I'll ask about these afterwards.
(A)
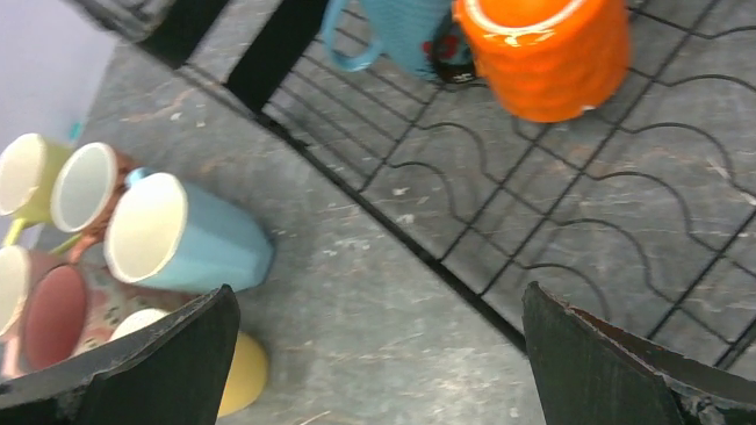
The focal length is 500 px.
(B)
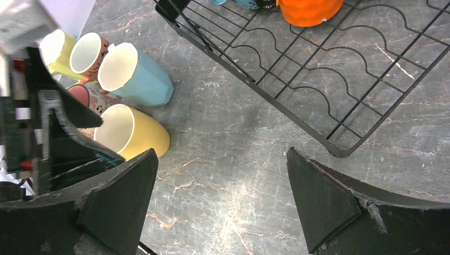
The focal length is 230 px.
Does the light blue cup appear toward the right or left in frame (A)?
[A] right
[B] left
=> [B] left
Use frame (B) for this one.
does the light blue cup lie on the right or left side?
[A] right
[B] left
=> [B] left
